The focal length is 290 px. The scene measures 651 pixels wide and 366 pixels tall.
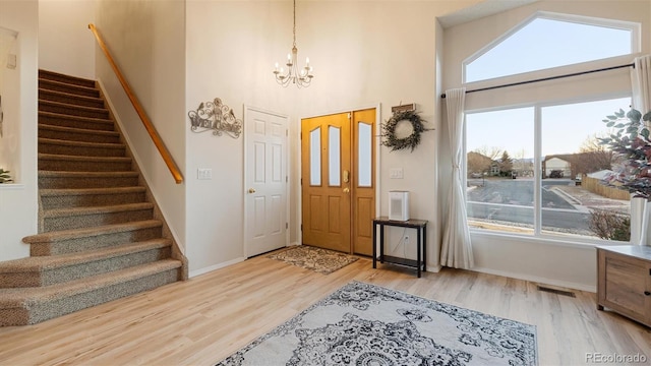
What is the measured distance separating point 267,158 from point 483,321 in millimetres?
3386

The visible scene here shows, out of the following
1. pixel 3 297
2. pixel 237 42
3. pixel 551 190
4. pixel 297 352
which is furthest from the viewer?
pixel 237 42

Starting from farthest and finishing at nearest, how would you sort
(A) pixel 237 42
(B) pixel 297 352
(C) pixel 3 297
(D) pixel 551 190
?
(A) pixel 237 42 > (D) pixel 551 190 > (C) pixel 3 297 > (B) pixel 297 352

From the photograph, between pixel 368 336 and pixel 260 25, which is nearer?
pixel 368 336

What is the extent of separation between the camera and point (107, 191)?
11.8 feet

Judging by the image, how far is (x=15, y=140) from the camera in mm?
2814

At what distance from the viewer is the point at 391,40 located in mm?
3930

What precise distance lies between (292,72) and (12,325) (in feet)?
14.0

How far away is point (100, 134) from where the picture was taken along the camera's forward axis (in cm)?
421

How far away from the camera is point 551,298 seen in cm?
288

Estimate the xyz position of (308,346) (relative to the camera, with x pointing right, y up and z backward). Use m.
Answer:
(-0.12, -1.16, -2.07)

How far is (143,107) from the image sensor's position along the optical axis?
3.96 m

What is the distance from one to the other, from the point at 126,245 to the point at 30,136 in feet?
4.58

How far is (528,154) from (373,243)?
2.14 m

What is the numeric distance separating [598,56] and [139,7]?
18.3ft

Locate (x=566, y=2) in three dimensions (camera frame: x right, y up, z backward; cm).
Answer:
(264, 198, -319)

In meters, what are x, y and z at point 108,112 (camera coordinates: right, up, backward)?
(-3.44, 1.12, -4.61)

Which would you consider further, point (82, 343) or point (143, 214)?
point (143, 214)

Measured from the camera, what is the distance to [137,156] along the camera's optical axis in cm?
410

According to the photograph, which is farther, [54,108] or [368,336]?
[54,108]

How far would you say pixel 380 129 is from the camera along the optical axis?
4051 millimetres

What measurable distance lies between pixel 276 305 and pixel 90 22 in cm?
636

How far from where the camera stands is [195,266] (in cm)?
350
